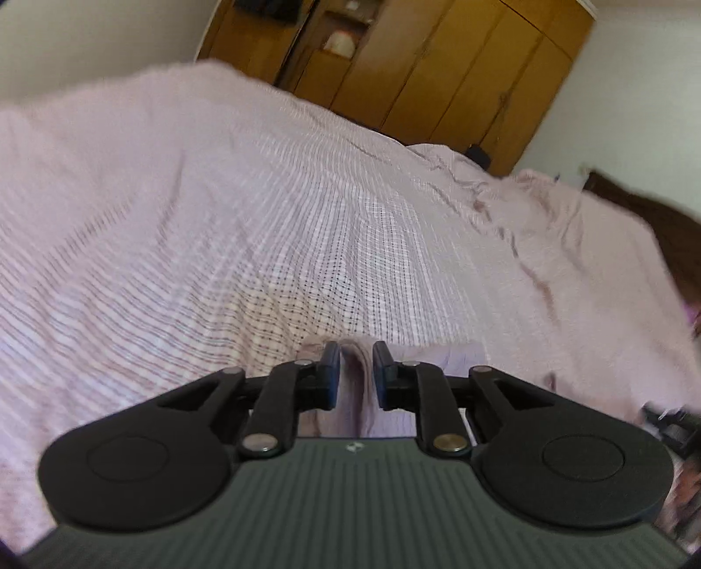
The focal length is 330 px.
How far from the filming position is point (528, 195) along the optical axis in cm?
136.9

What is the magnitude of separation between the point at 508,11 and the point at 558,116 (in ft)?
3.298

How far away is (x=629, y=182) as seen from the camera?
1407 mm

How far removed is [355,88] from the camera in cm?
227.0

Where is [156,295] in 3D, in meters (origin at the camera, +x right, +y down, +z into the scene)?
(-0.146, 0.016, 0.211)

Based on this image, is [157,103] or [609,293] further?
[609,293]

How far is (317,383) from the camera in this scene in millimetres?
101

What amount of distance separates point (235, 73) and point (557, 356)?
136.4 centimetres

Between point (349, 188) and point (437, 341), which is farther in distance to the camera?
point (349, 188)

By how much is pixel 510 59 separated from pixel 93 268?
2.990m

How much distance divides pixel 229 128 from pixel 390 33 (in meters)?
2.188

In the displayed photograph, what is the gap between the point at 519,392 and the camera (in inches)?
3.21

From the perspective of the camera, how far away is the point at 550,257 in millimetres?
877

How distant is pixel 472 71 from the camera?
2.169 m

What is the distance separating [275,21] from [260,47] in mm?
287

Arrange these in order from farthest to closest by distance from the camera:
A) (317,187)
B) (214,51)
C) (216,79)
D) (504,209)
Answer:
(214,51) > (504,209) > (216,79) > (317,187)

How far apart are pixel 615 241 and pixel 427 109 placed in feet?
6.169

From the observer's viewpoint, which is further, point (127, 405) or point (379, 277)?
point (379, 277)

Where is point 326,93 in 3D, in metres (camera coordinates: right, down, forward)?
(-0.224, -1.434, 2.344)

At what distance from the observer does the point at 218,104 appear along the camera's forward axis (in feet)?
2.148

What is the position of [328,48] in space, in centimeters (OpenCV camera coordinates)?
(-20.7, -182.8, 221.1)

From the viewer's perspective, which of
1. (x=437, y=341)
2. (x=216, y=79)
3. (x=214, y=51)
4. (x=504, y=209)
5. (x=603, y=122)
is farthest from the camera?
(x=214, y=51)

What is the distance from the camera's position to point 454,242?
60.3 cm
